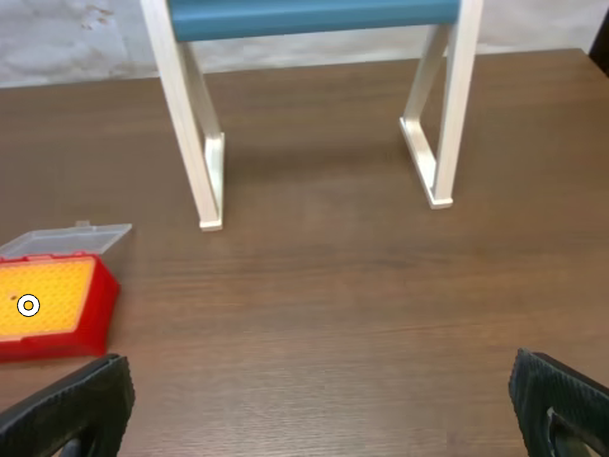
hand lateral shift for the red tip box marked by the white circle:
left: 281 mm
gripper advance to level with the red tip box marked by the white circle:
230 mm
